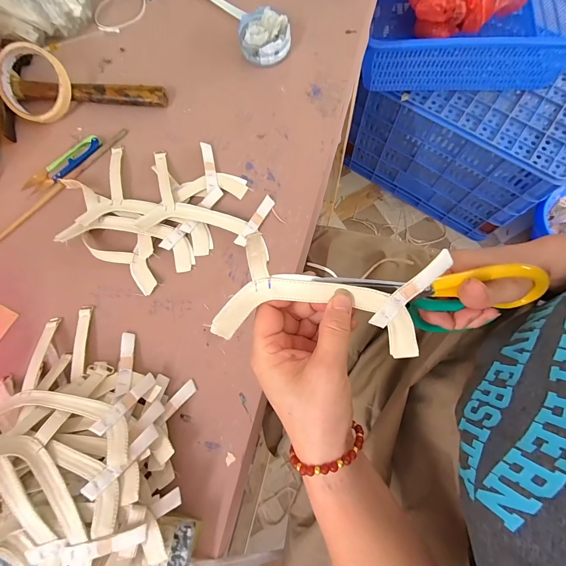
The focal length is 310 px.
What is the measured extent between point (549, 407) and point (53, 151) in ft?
1.969

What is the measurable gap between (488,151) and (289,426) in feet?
2.831

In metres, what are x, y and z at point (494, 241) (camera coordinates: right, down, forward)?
(0.723, -0.141, 1.070)

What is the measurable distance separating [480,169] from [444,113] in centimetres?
17.8

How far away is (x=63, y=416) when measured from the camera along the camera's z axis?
0.998 feet

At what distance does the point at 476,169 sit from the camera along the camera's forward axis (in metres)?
0.845

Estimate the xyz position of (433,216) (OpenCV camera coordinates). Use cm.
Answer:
(52.6, -23.1, 109.6)

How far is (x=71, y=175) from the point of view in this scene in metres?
0.411

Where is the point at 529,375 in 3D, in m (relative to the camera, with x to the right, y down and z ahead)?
(0.184, 0.069, 0.234)

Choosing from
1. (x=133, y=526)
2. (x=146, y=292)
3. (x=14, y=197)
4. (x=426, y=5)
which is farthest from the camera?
(x=426, y=5)

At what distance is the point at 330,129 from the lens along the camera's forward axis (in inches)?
16.40

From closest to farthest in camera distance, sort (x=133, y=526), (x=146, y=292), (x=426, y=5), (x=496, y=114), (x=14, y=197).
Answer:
(x=133, y=526) → (x=146, y=292) → (x=14, y=197) → (x=426, y=5) → (x=496, y=114)

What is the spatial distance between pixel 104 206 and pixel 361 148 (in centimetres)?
89.6

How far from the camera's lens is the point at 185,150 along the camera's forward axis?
16.31 inches

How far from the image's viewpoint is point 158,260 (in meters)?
0.379

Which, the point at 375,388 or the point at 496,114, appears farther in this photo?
the point at 496,114

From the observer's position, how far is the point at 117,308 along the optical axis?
0.377m

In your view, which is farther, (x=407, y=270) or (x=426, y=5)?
(x=426, y=5)

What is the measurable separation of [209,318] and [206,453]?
14.4 centimetres

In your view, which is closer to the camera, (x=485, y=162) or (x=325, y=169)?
(x=325, y=169)

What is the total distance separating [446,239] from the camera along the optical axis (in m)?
1.089

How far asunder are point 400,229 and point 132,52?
3.019 feet

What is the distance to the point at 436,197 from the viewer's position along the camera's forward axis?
1030mm
